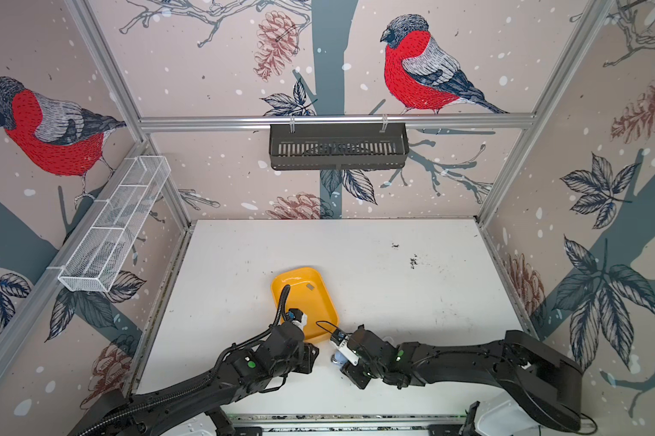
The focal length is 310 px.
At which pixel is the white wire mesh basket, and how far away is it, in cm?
(95, 257), 72.6 cm
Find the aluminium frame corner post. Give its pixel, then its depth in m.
(100, 48), 0.777 m
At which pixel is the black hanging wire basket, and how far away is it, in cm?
(337, 146), 105.8 cm
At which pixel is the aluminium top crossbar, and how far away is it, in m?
(131, 123), 0.926 m
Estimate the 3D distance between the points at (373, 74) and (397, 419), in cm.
94.2
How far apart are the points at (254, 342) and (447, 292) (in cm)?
67.8
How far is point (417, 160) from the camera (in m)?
1.083
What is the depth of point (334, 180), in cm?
115.4
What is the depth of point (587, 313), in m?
0.772
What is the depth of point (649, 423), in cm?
64.6
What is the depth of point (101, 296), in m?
0.821
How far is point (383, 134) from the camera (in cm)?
94.6
